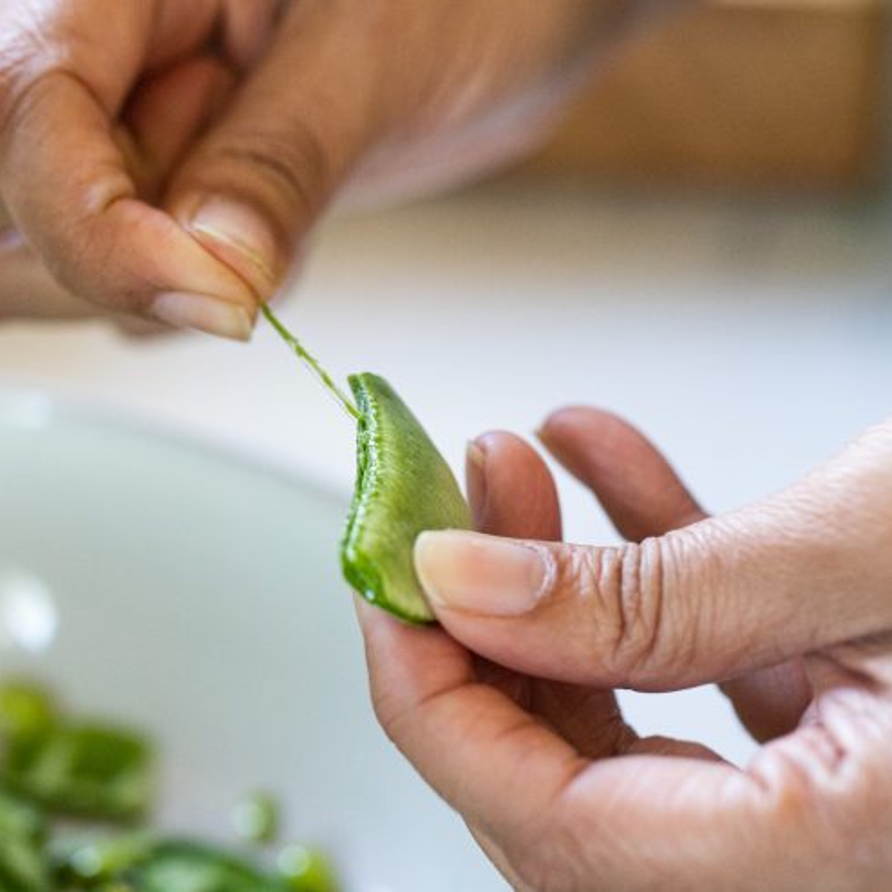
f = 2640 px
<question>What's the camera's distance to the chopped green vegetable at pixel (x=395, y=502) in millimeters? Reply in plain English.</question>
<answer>353 millimeters.</answer>
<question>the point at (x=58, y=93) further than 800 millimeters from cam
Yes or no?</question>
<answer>No</answer>
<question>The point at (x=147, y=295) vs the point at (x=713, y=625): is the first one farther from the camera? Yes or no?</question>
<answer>Yes</answer>
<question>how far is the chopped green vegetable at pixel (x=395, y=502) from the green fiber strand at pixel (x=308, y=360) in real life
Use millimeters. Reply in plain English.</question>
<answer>It comes to 41 millimeters.</answer>
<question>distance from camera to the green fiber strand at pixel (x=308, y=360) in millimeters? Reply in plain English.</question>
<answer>Close to 387 millimeters.</answer>
